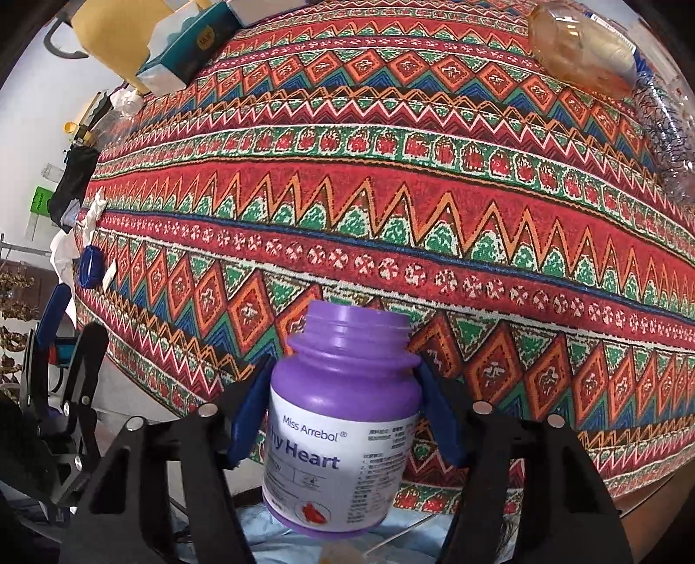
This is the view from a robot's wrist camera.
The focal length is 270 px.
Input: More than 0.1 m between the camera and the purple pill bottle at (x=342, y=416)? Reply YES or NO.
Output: NO
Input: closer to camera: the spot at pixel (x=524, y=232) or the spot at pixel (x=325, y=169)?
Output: the spot at pixel (x=524, y=232)
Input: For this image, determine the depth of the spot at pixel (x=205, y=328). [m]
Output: ~0.163 m
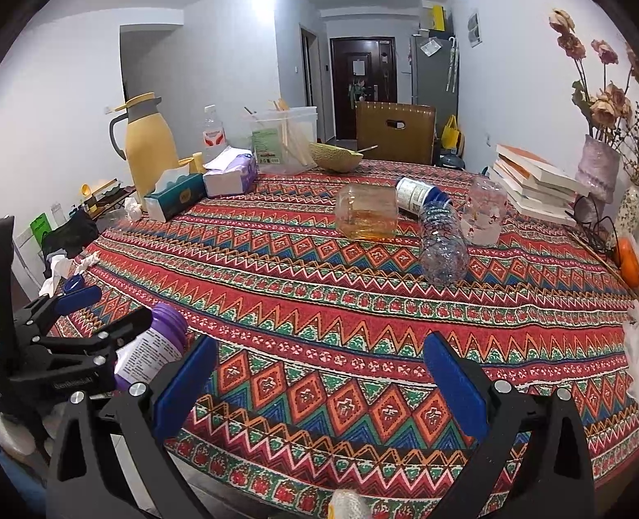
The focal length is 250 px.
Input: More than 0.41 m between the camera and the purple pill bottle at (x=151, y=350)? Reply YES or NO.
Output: NO
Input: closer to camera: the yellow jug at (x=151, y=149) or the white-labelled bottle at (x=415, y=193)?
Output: the white-labelled bottle
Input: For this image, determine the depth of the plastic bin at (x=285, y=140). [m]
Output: ~0.574 m
